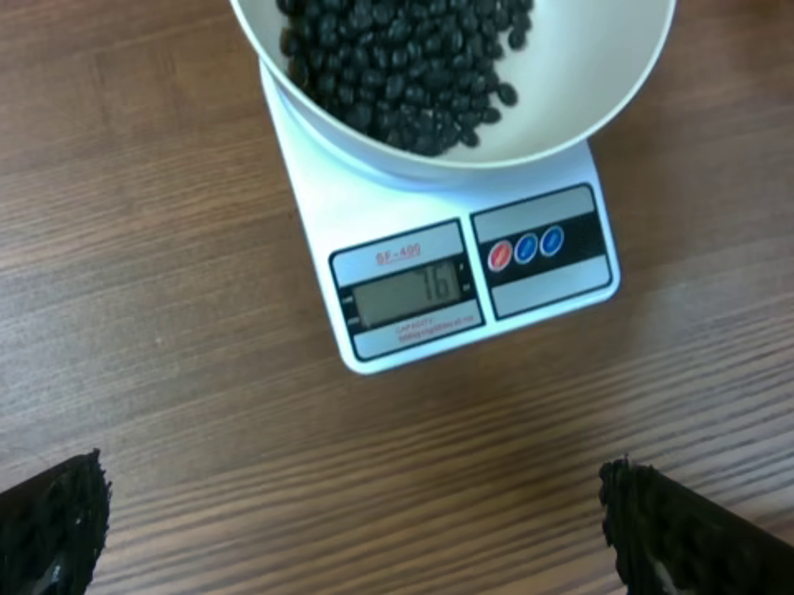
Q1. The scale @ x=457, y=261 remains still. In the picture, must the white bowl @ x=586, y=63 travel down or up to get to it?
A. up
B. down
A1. B.

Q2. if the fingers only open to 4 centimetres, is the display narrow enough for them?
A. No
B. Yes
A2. B.

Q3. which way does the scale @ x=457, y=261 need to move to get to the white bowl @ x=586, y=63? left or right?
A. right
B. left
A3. A.

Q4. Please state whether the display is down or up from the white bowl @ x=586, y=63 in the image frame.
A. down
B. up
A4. A.

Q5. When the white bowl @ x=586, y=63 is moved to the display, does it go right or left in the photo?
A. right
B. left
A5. B.

